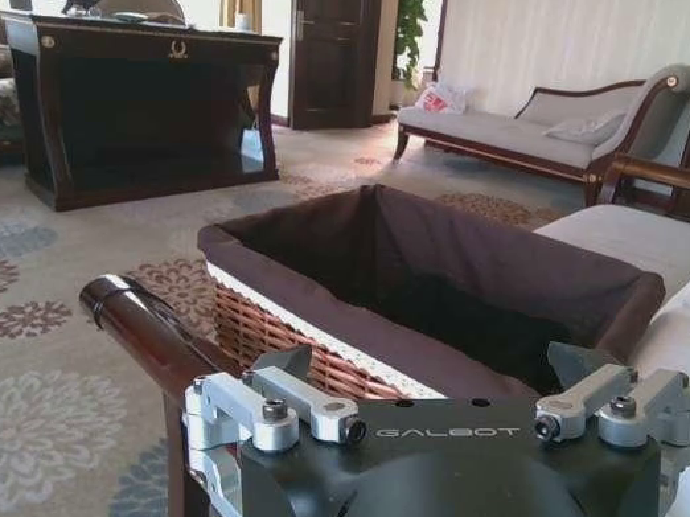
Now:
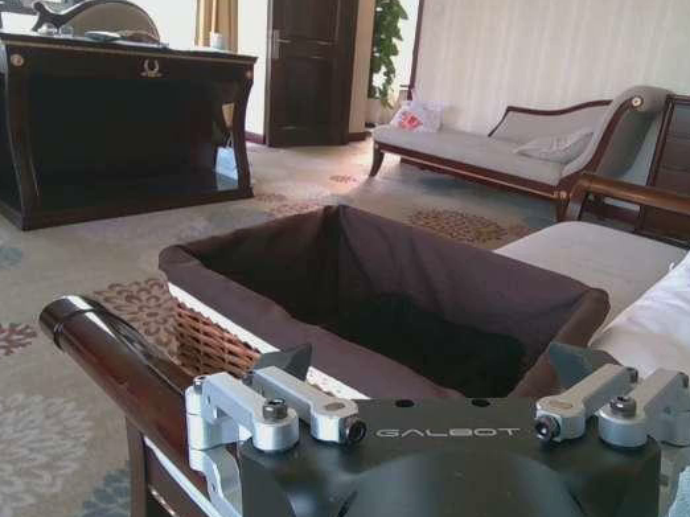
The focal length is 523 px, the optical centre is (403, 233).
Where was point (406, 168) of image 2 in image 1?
[431, 151]
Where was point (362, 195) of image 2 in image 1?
[387, 177]
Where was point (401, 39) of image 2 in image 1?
[425, 19]
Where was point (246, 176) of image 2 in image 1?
[272, 158]
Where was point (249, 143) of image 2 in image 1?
[274, 125]
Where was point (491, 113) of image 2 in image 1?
[518, 94]
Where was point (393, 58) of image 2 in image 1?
[417, 39]
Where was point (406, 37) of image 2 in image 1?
[431, 18]
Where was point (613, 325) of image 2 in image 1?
[667, 311]
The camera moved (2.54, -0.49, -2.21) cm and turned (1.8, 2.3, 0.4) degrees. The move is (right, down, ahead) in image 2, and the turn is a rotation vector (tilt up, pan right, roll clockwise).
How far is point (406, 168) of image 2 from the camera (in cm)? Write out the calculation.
Same point in image 1: (431, 151)
Lens distortion: small
Without the rotation = (431, 151) rotated by (-1.8, -2.3, -0.4) degrees = (409, 168)
Parallax in x = 409 - 406 = 3 px, too small to triangulate
Depth ≈ 423.8 cm
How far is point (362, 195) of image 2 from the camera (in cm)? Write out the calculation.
Same point in image 1: (387, 177)
Lens distortion: small
Without the rotation = (387, 177) rotated by (-1.8, -2.3, -0.4) degrees = (366, 194)
Parallax in x = 366 - 362 = 4 px, too small to triangulate
Depth ≈ 336.2 cm
